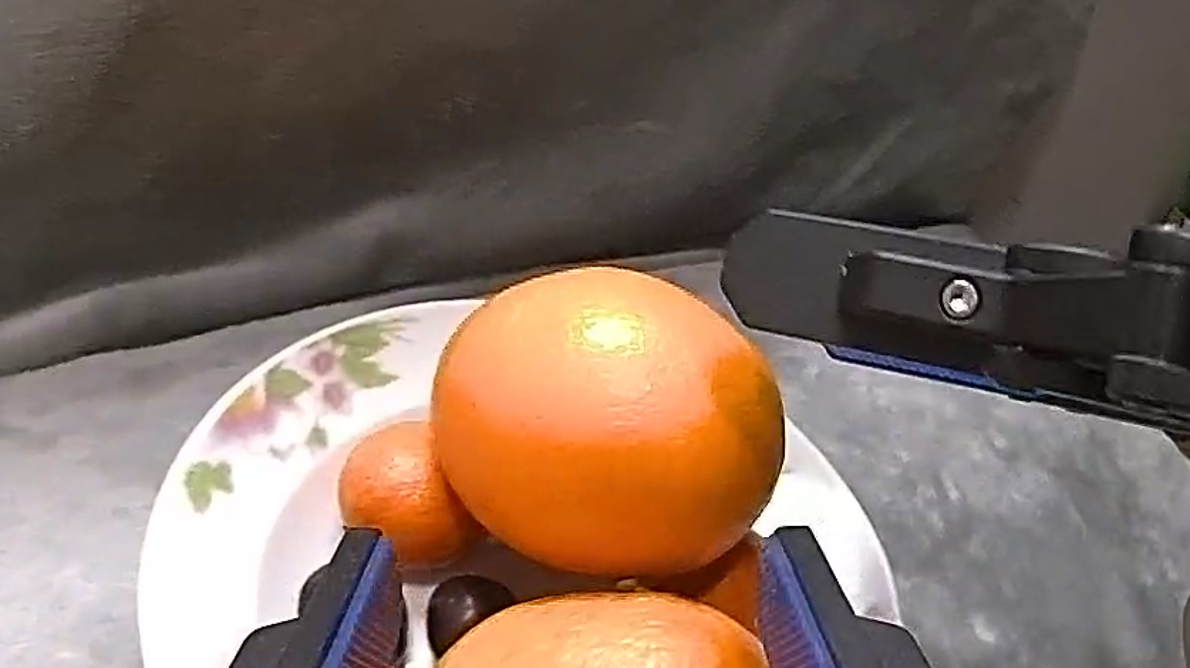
Q: For a person standing where the camera is and facing the same way, which hand, right or left, is nearer to the flowered plate at column 246, row 509?
[1] left
[2] right
A: 1
Q: If the big orange at column 610, row 427 and the tiny orange fruit at column 388, row 483 traded places, would the big orange at column 610, row 427 end up to the left or right of the tiny orange fruit at column 388, row 483?
[1] left
[2] right
A: 1
Q: Suppose each object is pasted where the other one was. Is the tiny orange fruit at column 388, row 483 now to the right or left of the big orange at column 610, row 427?
[1] right
[2] left
A: 1
